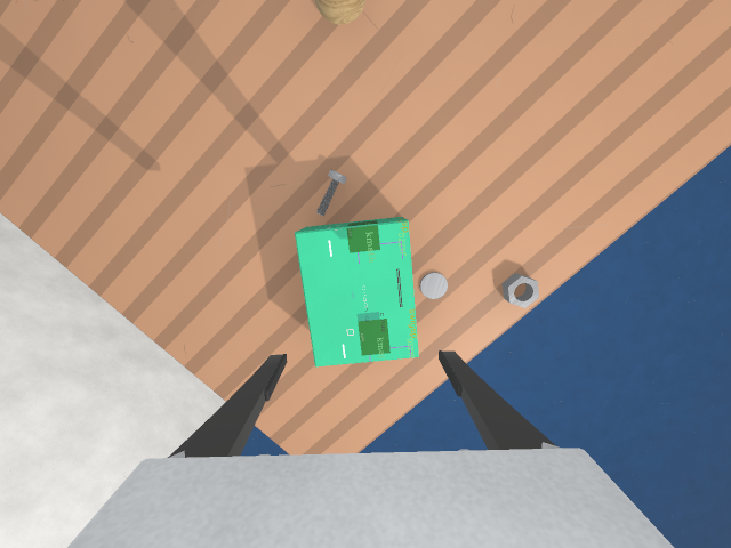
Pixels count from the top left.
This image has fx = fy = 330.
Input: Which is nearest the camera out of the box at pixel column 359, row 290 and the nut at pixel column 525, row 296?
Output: the box
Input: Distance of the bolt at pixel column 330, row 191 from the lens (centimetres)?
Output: 20.5 cm
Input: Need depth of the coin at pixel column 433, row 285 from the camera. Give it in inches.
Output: 8.8 in
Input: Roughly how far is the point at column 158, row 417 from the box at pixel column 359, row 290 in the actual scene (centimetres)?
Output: 58.5 cm
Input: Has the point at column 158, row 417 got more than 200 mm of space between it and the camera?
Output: yes
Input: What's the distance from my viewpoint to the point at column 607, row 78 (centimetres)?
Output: 19.6 cm
